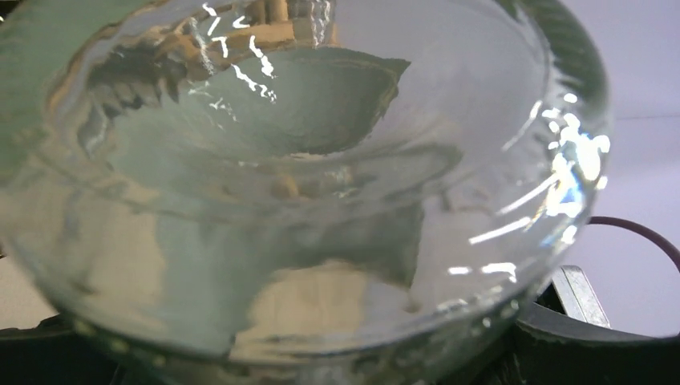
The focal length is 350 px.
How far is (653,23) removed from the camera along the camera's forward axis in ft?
2.186

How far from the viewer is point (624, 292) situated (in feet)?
2.506

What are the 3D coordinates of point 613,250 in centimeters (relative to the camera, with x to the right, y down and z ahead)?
(63.1, 13.4, 80.5)

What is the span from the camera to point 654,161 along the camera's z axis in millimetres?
861

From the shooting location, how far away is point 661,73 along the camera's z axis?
30.43 inches

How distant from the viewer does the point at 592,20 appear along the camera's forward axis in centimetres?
67.6

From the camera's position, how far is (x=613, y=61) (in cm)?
75.9

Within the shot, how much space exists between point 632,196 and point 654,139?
0.589 feet

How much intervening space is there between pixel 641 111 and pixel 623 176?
0.610ft

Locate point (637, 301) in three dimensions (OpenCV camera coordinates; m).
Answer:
(0.641, 0.237, 0.751)

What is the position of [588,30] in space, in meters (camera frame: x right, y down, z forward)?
(0.499, -0.332, 0.698)

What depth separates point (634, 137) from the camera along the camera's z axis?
89.8cm

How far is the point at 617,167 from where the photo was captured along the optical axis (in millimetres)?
878

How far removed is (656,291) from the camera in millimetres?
751
